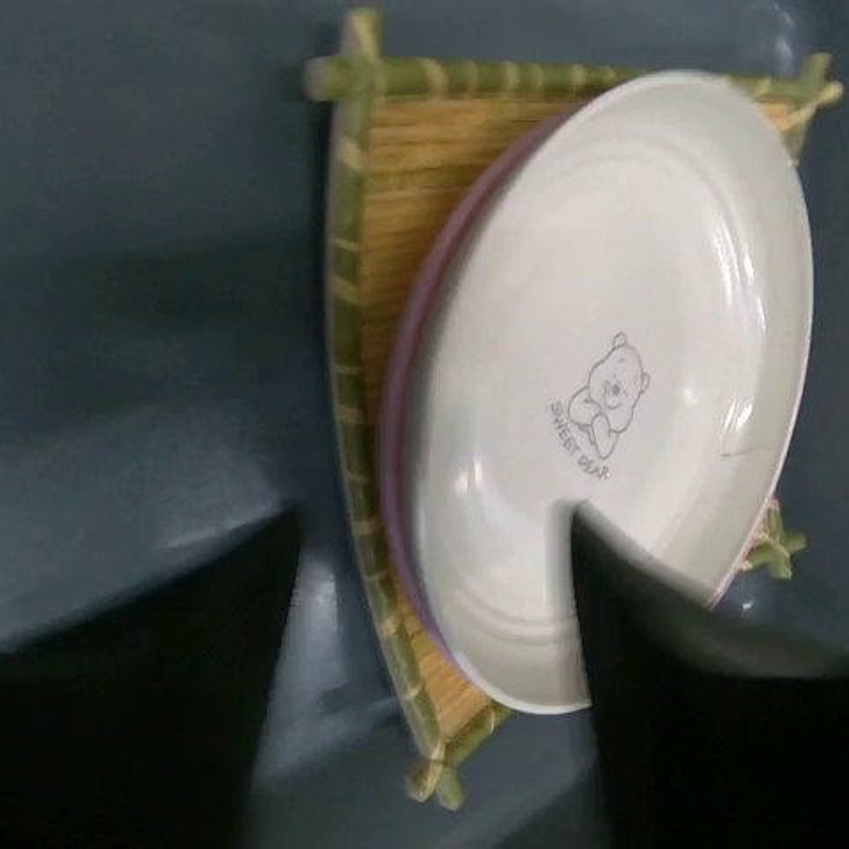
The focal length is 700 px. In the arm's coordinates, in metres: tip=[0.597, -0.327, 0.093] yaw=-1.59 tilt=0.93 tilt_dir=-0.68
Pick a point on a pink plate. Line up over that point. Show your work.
Pink plate: at (395, 416)
Going straight down, the gripper lands at: (298, 454)
Error right in the image: about 0.013 m
Error up in the image: about 0.014 m
Image right, in the arm's axes = (cos(yaw), sin(yaw)) = (cos(-1.59), sin(-1.59)) = (-0.019, -1.000)
Image up, in the arm's axes = (-sin(yaw), cos(yaw)) = (1.000, -0.019)
Move = error right * image right + error up * image up = 0.013 * (-0.019, -1.000) + 0.014 * (1.000, -0.019) = (0.014, -0.013) m
Target = tip + move = (0.597, -0.327) + (0.014, -0.013) = (0.611, -0.340) m
Length of the move = sqrt(0.014^2 + (-0.013)^2) = 0.019 m
Lined up before moving (within 0.02 m)? 0.019 < 0.02, so yes
